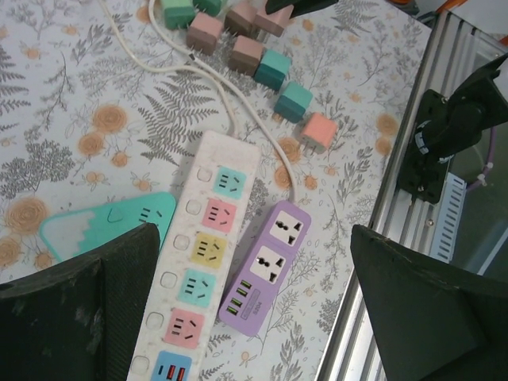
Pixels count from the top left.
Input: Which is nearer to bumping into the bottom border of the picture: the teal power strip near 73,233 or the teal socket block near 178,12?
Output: the teal power strip
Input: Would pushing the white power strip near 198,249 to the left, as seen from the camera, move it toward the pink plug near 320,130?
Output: no
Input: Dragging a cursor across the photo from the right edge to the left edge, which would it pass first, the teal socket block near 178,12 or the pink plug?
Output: the pink plug
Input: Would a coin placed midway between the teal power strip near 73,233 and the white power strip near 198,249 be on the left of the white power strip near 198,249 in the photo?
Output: yes
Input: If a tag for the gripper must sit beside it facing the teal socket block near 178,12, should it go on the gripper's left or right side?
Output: left
